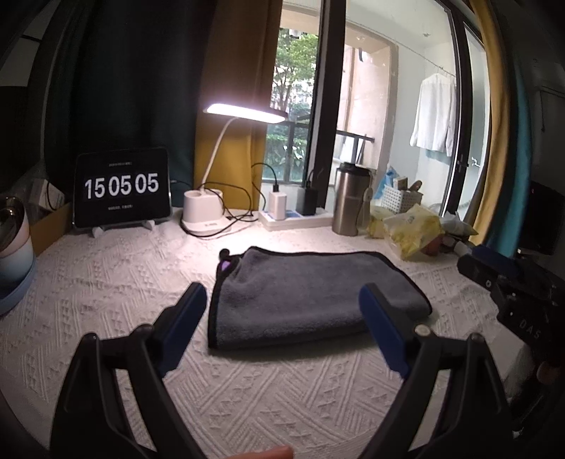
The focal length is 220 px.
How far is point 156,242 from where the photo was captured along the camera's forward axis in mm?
370

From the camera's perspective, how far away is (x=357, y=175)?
45.2 cm

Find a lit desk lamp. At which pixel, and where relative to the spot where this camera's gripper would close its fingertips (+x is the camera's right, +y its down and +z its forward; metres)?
(243,113), offset (-0.062, -0.226, 0.192)

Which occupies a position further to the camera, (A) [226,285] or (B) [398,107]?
(B) [398,107]

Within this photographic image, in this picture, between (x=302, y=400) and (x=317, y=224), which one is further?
(x=317, y=224)

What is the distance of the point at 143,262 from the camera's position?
1.004ft

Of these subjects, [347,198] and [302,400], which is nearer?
[302,400]

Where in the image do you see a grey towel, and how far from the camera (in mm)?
[311,293], 285 mm

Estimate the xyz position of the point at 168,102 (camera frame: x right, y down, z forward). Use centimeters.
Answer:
(-26.9, -30.1, 40.1)

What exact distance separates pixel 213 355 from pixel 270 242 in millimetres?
277

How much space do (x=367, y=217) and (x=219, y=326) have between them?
409 mm

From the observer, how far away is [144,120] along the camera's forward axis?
1.347 ft

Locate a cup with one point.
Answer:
[14, 230]

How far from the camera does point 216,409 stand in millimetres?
130

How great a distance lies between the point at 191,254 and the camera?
1.169 ft

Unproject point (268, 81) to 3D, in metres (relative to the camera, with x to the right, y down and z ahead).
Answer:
(-0.028, -0.340, 0.416)

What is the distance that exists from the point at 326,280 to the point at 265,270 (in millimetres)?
94

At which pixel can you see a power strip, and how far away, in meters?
[292, 217], 0.518 meters

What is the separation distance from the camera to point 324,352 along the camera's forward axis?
205mm

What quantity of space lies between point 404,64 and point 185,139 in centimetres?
262.5

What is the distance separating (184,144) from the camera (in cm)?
46.7

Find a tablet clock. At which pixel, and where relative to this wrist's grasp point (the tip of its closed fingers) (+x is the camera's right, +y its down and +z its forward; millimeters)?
(122, 186), offset (-362, -130, 261)

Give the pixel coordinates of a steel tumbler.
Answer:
(349, 197)
